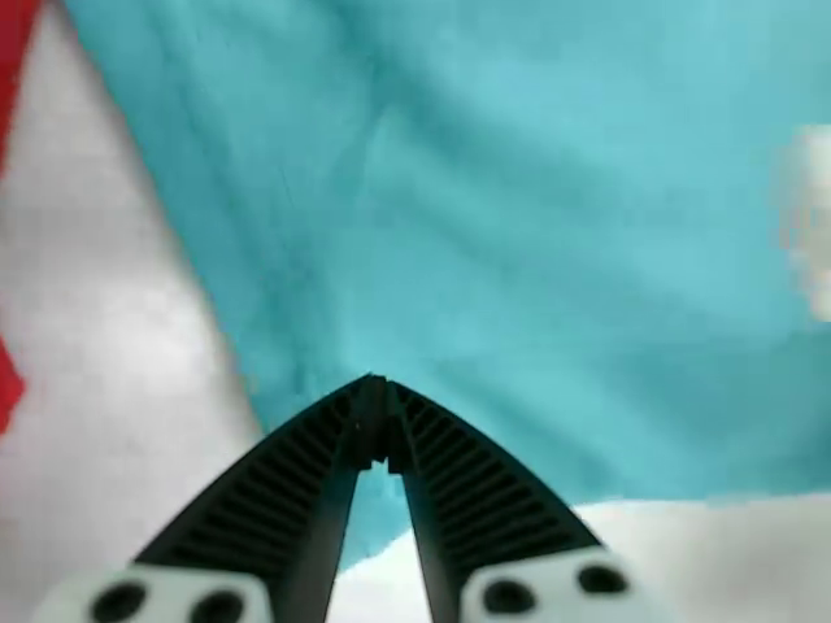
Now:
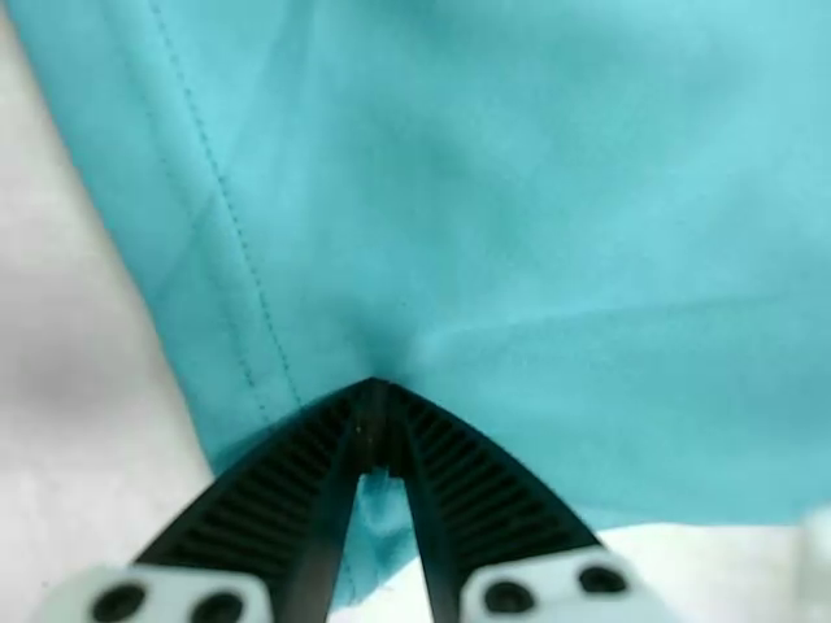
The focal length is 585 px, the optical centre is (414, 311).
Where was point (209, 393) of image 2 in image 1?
[279, 399]
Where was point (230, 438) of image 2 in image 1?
hidden
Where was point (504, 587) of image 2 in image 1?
on the gripper
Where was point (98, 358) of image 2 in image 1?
[204, 378]
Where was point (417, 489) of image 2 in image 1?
on the gripper
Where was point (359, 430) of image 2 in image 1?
on the gripper
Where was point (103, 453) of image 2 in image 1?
[203, 438]
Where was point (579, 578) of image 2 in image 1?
on the gripper
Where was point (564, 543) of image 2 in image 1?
on the gripper
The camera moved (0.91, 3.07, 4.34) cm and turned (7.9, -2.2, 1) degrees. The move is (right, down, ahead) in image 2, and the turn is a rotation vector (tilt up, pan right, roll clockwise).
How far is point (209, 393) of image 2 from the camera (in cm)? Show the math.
Same point in image 1: (279, 399)
Lens distortion: small
Corrected for the turn = (279, 399) rotated by (-7.9, 2.2, -1) degrees = (301, 485)
Disparity in x = 301 - 209 = 92 px
Pixels from centre = 301 - 414 = -113 px
Depth = (focal length × move right - pixels from centre × move ahead) / disparity = (585 × 0.91 - (-113) × 4.34) / 92 = (532.35 - (-490.42)) / 92 = 1022.77 / 92 = 11.1 cm
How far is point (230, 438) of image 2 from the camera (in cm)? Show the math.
Same point in image 1: hidden, so can't triangulate
Estimated depth ≈ 11.7 cm
